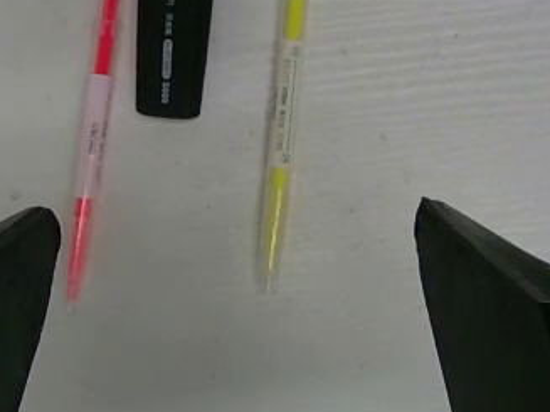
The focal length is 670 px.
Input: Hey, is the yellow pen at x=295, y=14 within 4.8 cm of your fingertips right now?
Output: nope
